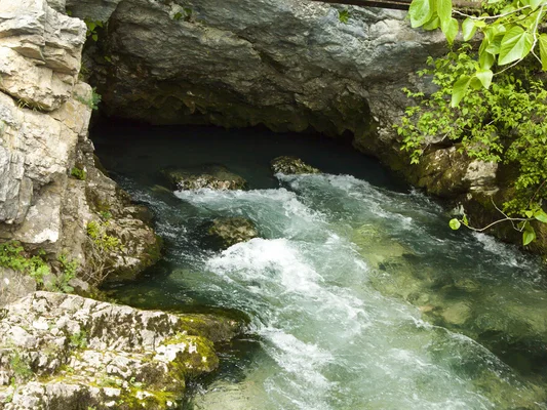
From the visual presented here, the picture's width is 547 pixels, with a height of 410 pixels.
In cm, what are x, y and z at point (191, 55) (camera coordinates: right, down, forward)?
(-210, -382, 1325)

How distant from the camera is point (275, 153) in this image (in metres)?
15.3

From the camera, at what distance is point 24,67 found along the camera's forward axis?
24.6 ft

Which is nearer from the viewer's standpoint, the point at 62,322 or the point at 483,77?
the point at 483,77

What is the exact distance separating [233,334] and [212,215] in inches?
161

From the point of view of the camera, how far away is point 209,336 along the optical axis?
283 inches

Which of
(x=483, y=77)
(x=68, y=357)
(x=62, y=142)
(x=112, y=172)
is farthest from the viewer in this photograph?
(x=112, y=172)

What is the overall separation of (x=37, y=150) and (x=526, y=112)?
885cm

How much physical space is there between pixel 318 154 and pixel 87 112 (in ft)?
26.2

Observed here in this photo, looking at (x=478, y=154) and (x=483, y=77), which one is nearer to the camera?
(x=483, y=77)

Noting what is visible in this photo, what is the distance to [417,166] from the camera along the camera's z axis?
13462 millimetres

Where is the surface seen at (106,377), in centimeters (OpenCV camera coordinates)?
(-191, 198, 593)

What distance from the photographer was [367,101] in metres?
13.8

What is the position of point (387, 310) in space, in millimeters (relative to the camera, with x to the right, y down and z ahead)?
(1856, 1714, 8365)

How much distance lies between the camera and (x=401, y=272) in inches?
374

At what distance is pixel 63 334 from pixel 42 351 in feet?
1.09

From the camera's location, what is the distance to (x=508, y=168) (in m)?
11.0

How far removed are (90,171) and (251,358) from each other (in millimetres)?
4971

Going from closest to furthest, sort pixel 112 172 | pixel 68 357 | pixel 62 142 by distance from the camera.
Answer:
pixel 68 357 → pixel 62 142 → pixel 112 172

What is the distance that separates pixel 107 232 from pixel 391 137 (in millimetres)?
8226

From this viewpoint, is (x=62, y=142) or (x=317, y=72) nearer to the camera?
(x=62, y=142)

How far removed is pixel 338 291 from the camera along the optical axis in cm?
864

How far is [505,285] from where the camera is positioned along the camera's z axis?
947cm
